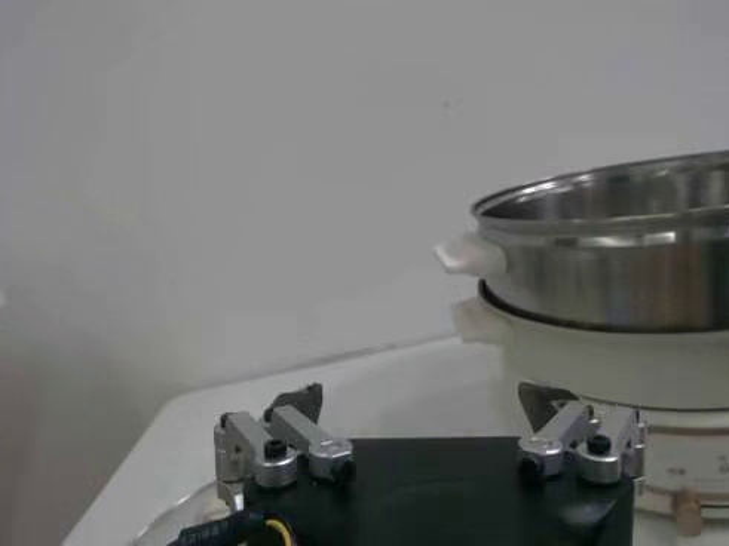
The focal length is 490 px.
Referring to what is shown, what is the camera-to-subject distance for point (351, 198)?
0.671 meters

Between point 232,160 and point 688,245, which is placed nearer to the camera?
point 688,245

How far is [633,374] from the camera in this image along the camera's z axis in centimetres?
29.6

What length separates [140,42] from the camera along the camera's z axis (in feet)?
2.016

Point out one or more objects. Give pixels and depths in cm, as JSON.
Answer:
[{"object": "steamer", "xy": [688, 252], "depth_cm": 26.3}]

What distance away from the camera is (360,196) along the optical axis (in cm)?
67.1

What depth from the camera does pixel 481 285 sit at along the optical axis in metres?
0.415

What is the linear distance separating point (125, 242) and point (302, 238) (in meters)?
0.234

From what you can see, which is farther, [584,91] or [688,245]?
[584,91]

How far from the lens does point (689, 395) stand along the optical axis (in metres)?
0.285

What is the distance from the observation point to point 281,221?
0.675 metres

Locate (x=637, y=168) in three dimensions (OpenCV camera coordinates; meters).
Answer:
(0.277, -0.106, 0.475)

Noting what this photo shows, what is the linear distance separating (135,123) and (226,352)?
32.6 cm

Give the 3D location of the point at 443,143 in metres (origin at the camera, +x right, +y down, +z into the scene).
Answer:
(0.108, -0.176, 0.658)

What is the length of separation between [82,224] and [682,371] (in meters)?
0.693

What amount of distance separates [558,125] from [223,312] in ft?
1.758

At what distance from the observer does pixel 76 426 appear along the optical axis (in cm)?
73.3

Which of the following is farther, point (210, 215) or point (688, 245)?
point (210, 215)
